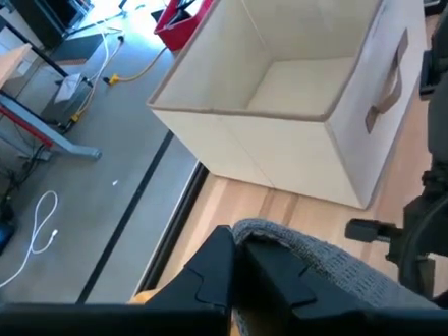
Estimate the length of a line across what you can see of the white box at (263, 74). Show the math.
Real size ≈ 34.3 cm
Edge pixels: (179, 55), (406, 107)
Apparent size = √((406 - 179)² + (107 - 55)²) = 233 px
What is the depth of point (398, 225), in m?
0.413
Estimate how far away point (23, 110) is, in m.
2.419
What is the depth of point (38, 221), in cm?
257.3
